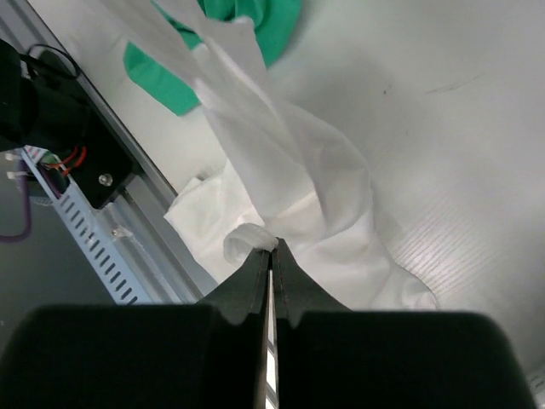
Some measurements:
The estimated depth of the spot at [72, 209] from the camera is 37 centimetres.
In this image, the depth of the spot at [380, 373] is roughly 3 centimetres.
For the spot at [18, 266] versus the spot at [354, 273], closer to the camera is the spot at [354, 273].
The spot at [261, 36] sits 28 centimetres from the camera.
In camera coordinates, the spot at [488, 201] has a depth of 25 centimetres.
